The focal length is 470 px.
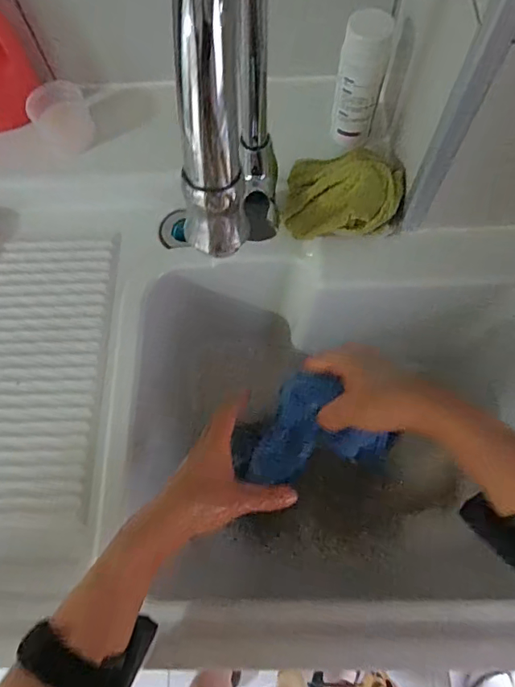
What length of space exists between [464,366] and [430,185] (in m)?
0.217

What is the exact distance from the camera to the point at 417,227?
50.1 centimetres

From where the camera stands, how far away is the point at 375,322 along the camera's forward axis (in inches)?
22.14

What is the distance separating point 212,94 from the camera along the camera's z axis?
0.563 feet

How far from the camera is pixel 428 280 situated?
54.0 cm

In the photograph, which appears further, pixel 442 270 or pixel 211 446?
pixel 442 270

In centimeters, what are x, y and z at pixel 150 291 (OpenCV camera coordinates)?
(-12.1, -5.8, 52.7)

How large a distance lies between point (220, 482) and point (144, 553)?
77 mm

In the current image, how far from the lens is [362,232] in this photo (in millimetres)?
498

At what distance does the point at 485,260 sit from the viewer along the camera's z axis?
0.520 m

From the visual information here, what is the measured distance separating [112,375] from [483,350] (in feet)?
1.363

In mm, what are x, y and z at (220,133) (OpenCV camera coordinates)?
(-15, -81, 182)

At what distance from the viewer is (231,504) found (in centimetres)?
35.2

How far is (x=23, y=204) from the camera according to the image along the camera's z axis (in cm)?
61.6

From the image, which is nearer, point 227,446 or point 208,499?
point 208,499

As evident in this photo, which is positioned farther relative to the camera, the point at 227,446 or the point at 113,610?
the point at 227,446

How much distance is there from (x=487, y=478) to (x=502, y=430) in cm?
3.7

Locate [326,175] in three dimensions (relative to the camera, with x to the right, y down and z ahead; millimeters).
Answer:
(70, -171, 485)

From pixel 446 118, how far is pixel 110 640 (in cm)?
45.8

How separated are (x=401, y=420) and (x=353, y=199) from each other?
0.235 metres

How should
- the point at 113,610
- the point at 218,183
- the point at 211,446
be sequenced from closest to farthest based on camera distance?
the point at 218,183, the point at 113,610, the point at 211,446

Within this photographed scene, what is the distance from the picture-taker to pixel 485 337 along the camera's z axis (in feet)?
1.756

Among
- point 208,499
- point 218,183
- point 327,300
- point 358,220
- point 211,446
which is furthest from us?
point 327,300
